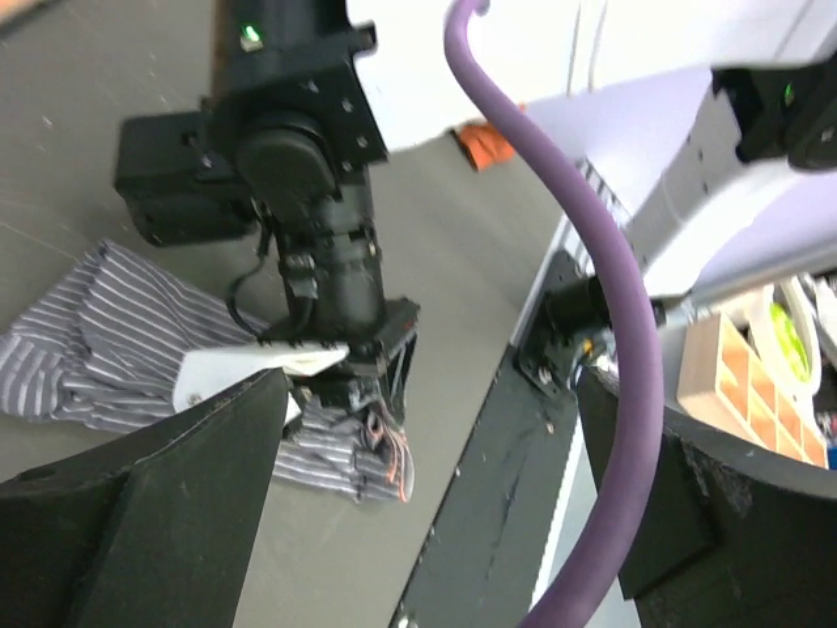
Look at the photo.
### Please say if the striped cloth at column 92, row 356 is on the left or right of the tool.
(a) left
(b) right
(a) left

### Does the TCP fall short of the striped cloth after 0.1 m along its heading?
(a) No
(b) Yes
(a) No

